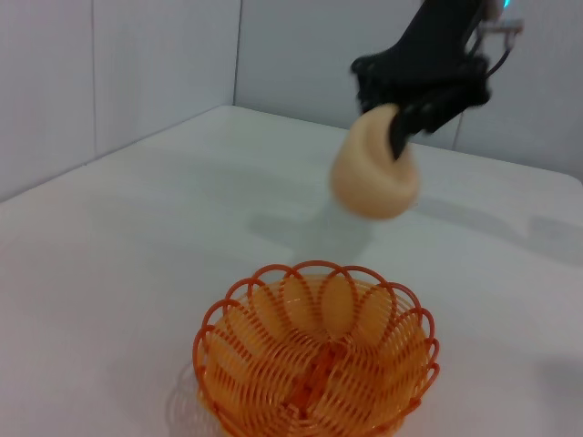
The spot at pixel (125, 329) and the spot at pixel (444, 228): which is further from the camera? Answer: The spot at pixel (444, 228)
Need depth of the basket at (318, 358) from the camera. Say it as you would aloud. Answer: Forty centimetres
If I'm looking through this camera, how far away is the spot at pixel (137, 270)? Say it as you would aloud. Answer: Forty-eight centimetres
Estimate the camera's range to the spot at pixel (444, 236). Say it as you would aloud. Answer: Sixty-two centimetres
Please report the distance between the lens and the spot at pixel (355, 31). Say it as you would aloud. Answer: Eighty-nine centimetres
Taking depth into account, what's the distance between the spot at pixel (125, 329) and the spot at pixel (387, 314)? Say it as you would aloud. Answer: Twenty centimetres
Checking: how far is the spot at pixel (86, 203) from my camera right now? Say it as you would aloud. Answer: Fifty-seven centimetres
